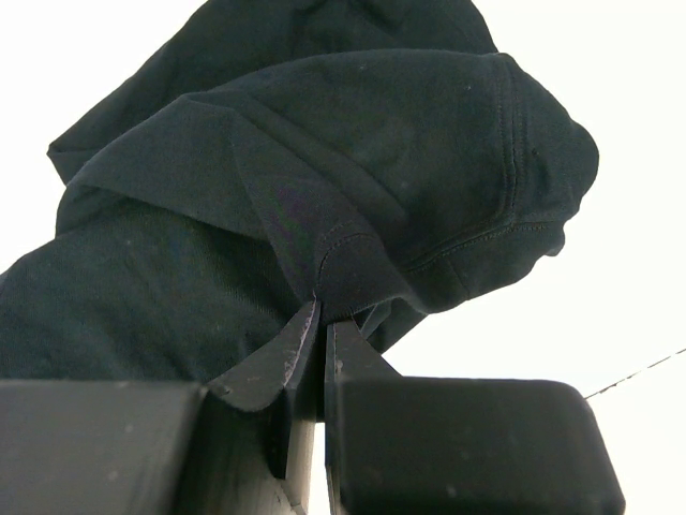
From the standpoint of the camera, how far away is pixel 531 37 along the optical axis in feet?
0.957

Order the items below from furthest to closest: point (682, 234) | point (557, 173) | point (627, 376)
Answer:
1. point (627, 376)
2. point (682, 234)
3. point (557, 173)

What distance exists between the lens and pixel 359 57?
0.697ft

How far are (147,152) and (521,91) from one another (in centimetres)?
18.8

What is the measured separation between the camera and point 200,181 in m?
0.211

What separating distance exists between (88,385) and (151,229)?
0.230 metres

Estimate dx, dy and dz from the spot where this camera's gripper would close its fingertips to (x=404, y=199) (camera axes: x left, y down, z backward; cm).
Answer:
(-3.7, -4.8, -5.1)

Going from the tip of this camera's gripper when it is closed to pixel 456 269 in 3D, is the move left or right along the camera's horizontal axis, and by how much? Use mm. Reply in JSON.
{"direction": "right", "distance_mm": 64}

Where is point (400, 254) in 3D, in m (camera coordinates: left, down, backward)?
(-0.029, -0.004, -0.200)

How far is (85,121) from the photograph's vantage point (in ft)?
0.812

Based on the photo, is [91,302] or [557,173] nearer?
[557,173]

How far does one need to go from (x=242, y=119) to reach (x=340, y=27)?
0.328 ft

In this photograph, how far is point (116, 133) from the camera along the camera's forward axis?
0.254 m

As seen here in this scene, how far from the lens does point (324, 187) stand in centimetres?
18.3

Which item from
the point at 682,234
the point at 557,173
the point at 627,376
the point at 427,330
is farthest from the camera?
the point at 627,376

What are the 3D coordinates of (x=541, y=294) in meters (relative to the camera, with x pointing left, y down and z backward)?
(-0.167, 0.025, -0.344)

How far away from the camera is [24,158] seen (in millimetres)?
250

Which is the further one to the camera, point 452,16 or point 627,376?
point 627,376

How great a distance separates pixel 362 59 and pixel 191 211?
117 millimetres

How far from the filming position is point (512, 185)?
0.193m

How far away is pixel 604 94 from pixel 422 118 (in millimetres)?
205

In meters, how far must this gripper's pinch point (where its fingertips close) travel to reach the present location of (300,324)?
0.030

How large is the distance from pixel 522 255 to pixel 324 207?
0.359ft

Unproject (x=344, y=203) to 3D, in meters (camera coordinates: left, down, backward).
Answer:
(-0.002, -0.025, -0.175)

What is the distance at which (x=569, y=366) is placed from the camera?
1.206ft

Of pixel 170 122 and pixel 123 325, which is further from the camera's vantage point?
pixel 123 325

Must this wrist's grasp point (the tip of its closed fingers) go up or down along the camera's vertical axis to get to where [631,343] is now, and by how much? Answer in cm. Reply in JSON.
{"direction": "down", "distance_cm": 5.6}
